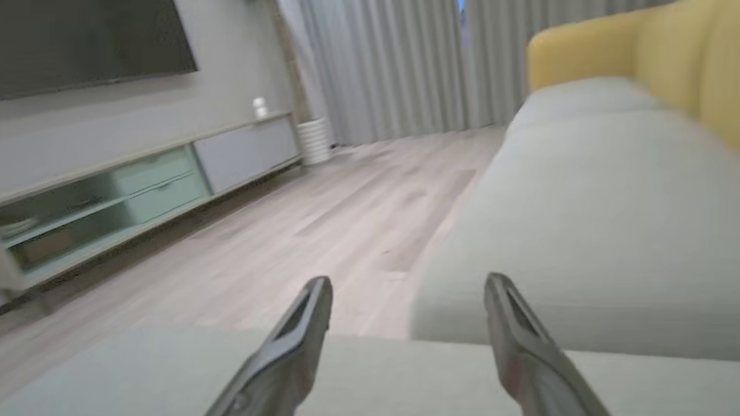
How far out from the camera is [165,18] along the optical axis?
249.0cm

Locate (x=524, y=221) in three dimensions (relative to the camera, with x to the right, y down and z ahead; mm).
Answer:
(239, 20, 572)

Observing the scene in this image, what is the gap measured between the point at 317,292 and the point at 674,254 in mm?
483

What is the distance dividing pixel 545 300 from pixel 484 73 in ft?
10.740

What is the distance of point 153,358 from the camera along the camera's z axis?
448 millimetres

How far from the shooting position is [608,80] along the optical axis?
200.1 centimetres

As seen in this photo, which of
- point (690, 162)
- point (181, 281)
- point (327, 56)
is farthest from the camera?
point (327, 56)

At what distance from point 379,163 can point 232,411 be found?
292.1 cm

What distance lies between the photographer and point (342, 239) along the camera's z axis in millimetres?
1678

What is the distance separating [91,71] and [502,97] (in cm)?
283.9

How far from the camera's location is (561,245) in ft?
1.597

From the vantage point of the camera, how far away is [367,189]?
237.0 centimetres

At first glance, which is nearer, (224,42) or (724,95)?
(724,95)

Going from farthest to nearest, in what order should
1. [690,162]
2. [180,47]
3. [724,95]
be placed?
1. [180,47]
2. [724,95]
3. [690,162]

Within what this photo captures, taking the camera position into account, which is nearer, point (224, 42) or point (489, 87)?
point (224, 42)

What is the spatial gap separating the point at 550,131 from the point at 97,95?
2.242 m

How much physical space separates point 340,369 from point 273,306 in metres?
0.963

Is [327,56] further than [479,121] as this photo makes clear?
Yes

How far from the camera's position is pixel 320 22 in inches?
150.22

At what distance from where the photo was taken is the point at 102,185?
1945 millimetres

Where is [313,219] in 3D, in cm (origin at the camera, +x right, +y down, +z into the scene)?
(-29.2, 6.3, 203.4)

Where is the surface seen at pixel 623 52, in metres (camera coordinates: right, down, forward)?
(1.421, -0.878, 2.118)

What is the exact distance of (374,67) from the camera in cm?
375.4
